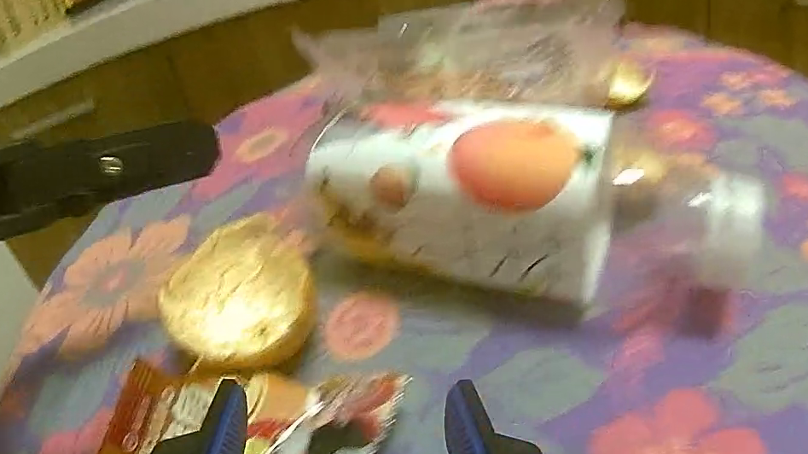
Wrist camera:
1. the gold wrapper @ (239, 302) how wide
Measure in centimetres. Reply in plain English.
About 5.5 cm.
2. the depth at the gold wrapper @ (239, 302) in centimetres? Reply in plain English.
18.9 cm or so.
